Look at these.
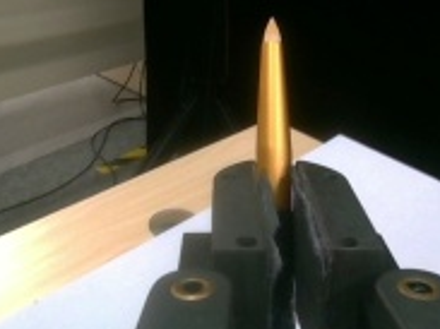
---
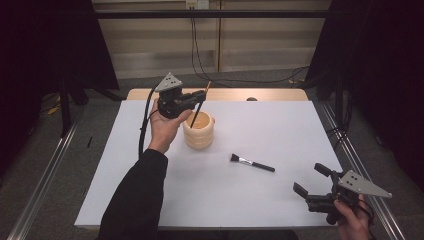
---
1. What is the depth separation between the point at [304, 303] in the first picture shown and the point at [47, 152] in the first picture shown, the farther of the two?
70.4 in
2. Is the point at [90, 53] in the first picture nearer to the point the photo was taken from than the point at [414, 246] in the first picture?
no
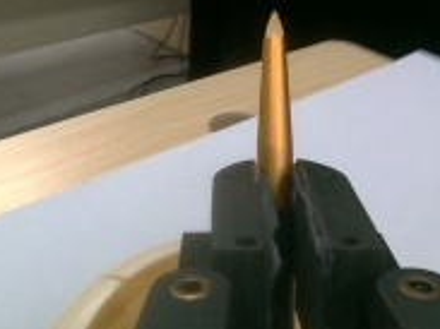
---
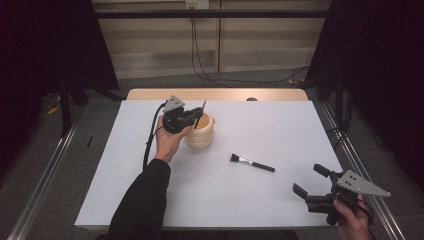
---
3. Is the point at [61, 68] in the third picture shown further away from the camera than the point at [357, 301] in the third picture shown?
yes
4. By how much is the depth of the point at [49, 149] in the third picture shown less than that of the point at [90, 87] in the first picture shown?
69.2 in
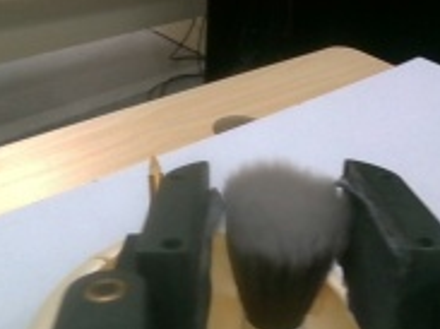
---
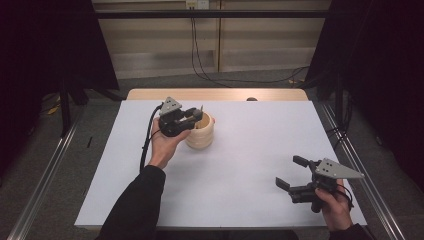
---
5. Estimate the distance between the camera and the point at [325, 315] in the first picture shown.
3.1 in
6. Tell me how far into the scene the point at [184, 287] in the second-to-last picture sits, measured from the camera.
3.0 in
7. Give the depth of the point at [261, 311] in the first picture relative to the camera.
3.1 in
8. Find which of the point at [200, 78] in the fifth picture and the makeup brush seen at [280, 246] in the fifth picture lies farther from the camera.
the point at [200, 78] in the fifth picture
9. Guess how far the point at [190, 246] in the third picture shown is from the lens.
3.5 in
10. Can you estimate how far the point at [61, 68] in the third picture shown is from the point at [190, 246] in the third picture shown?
72.4 in
